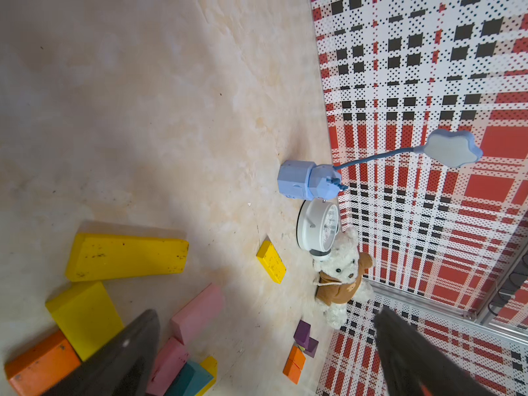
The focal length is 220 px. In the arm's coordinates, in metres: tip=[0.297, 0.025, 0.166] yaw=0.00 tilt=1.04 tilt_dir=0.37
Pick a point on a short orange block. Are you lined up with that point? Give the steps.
Short orange block: pixel (35, 372)
Spot straight below the gripper: (114, 253)
Gap right in the picture ≈ -0.048 m
Gap up in the picture ≈ -0.060 m
Picture right, in the arm's axes = (cos(yaw), sin(yaw)) = (cos(0.00), sin(0.00)) = (1.000, 0.000)
Picture up, in the arm's axes = (-sin(yaw), cos(yaw)) = (0.000, 1.000)
Move = gap right · picture right + gap up · picture up = -0.048 · (1.000, 0.000) + (-0.060) · (0.000, 1.000) = (-0.048, -0.060) m
Target = tip + move = (0.297, 0.025) + (-0.048, -0.060) = (0.249, -0.035) m
Length of the move = √((-0.048)² + (-0.060)²) = 0.077 m
Lined up (within 0.02 m)? 0.077 ≥ 0.02, so no
